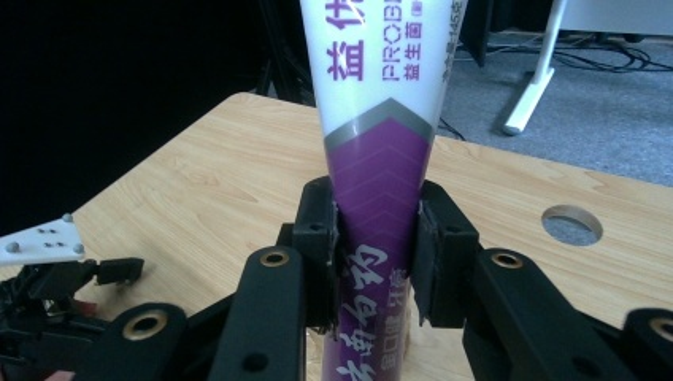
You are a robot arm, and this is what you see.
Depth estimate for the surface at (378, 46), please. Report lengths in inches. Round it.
It's roughly 3 in from the lens.

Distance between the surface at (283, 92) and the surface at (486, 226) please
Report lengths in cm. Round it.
Roughly 139 cm in a straight line.

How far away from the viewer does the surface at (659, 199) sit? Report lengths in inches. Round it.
Looks like 13 in.

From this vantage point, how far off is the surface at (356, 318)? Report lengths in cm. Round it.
Estimated at 9 cm.

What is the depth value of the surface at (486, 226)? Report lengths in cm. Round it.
I'd say 34 cm.

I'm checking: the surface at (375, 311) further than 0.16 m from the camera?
no

